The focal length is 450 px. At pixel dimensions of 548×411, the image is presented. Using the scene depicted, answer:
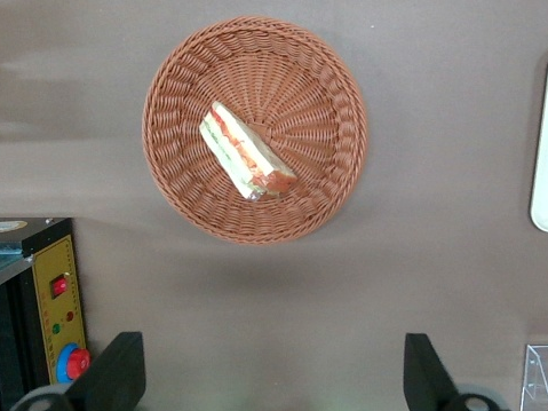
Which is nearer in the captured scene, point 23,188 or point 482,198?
point 482,198

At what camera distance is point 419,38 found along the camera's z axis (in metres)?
0.577

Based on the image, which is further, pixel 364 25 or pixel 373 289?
pixel 373 289

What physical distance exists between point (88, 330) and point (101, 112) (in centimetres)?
33.9

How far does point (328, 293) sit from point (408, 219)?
0.541 ft

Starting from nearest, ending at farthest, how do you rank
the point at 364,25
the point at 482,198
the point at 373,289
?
1. the point at 364,25
2. the point at 482,198
3. the point at 373,289

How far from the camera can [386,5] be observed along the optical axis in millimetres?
571

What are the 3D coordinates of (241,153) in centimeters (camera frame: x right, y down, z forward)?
(-3.8, -6.2, 54.0)

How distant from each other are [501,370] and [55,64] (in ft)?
2.639

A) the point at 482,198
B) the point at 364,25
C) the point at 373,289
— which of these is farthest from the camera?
the point at 373,289

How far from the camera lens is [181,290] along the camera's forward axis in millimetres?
694

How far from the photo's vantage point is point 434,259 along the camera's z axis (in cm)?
64.6

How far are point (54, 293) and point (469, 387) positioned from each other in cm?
63.5

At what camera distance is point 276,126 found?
0.613 meters

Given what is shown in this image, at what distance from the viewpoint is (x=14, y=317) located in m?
0.577

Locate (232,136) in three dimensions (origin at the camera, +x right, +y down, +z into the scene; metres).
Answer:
(-0.050, -0.085, 0.556)

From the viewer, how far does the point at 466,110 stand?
59.2cm

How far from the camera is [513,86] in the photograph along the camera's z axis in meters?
0.579

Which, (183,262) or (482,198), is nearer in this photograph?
(482,198)

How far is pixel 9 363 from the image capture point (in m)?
0.597

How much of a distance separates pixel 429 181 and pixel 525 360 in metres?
0.332

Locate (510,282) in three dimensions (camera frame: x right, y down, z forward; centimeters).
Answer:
(35.8, 11.6, 64.3)

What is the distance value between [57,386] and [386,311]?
0.477 meters
